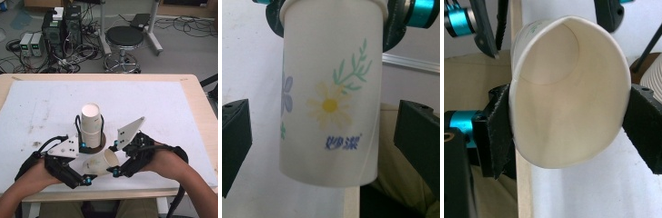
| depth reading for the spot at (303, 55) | 9 centimetres |
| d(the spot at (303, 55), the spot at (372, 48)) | 3 centimetres |
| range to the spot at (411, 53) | 129 centimetres |
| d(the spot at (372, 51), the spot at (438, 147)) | 5 centimetres |
